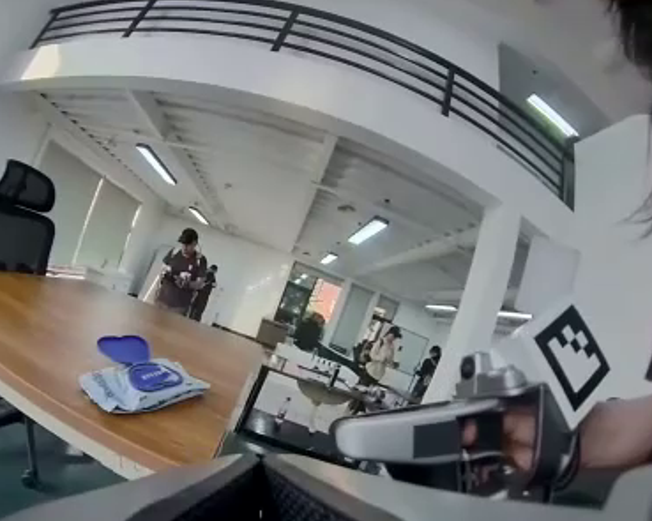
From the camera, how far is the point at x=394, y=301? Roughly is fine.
Around 4.73 metres.
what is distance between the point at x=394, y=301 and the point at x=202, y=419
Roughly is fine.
The distance is about 4.63 metres.
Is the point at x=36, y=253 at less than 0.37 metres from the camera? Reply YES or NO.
NO
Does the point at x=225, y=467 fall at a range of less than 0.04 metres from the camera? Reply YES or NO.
NO
